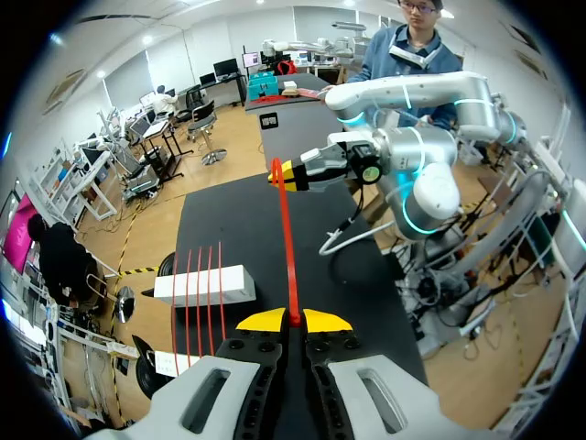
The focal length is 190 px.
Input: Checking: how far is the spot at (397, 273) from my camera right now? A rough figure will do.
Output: 114 cm
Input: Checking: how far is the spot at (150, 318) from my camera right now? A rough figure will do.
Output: 116 cm
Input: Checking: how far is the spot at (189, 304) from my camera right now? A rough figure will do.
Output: 47 cm
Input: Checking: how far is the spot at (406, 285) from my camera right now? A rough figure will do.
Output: 108 cm
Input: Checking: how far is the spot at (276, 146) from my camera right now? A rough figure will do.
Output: 174 cm
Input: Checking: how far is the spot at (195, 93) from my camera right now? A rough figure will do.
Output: 321 cm
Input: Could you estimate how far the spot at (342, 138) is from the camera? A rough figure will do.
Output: 31 cm
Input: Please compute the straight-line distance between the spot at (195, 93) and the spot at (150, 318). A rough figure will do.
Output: 447 cm
